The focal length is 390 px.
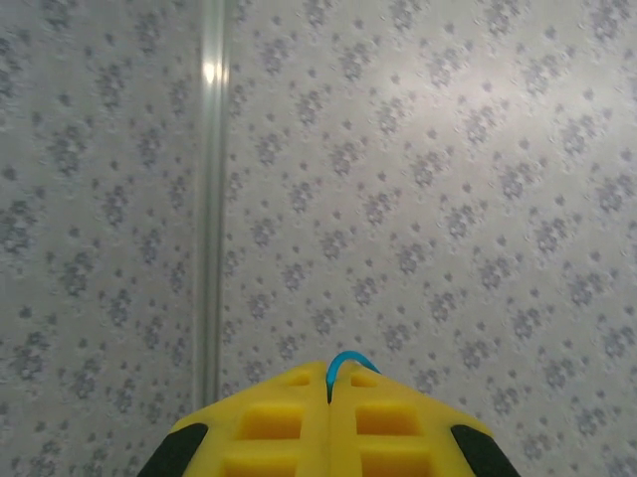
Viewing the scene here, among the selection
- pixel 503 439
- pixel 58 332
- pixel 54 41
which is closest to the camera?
pixel 54 41

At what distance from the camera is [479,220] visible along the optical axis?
53.1 centimetres

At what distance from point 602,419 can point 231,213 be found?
0.627 meters

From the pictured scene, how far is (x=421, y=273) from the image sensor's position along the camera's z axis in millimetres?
570

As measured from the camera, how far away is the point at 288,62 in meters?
0.549

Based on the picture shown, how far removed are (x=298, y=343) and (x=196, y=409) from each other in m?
0.235

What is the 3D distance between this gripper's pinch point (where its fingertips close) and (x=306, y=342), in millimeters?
574

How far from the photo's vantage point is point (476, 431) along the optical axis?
0.202ft

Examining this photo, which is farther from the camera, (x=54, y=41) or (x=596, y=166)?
(x=596, y=166)

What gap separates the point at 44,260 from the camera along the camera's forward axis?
369 mm

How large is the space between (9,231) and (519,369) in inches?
24.92

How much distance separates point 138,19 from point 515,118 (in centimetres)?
46.2

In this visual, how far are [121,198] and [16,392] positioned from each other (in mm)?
218

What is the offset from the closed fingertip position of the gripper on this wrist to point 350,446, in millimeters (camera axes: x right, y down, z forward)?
(3, -4, -35)

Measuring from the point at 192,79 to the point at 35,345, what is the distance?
0.379 metres

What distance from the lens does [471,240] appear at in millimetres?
541

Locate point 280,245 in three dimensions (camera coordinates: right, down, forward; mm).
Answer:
(-68, 11, 619)

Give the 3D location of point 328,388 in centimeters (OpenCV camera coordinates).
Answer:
(0.1, 2.9, 7.6)

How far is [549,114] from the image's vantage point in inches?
18.87

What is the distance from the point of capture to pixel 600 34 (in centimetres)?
44.8

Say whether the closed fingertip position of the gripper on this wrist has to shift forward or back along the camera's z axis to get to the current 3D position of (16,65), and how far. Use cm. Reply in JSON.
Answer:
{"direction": "forward", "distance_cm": 22.6}

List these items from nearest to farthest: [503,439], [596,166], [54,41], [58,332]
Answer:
[54,41] → [58,332] → [596,166] → [503,439]

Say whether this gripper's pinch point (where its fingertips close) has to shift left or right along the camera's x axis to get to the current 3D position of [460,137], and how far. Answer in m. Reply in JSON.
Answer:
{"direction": "right", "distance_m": 0.179}

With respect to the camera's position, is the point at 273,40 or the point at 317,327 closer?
the point at 273,40

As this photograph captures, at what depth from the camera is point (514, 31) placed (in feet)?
1.539

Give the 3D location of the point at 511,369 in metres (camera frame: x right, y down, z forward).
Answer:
(0.275, 0.191, 0.567)
